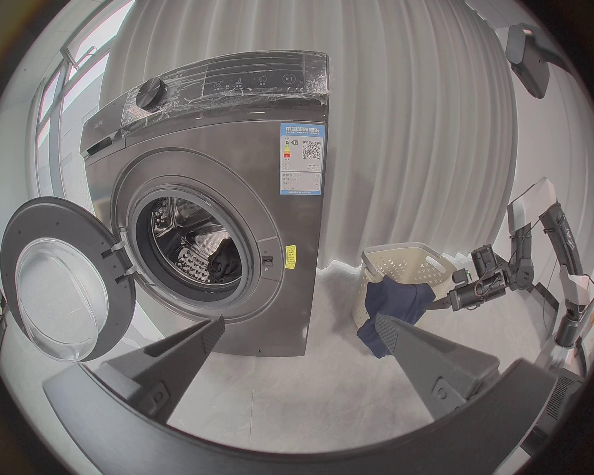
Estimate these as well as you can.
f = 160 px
Query: The dark garment at pixel 226,263 to the spot at pixel 189,138, how far?
Result: 37.7 centimeters
Query: Which of the spot at pixel 433,156 and the dark garment at pixel 226,263 is the camera farther from?
Result: The spot at pixel 433,156
Query: Which of these two is further from the camera: the spot at pixel 356,374, the spot at pixel 299,261?
Result: The spot at pixel 356,374
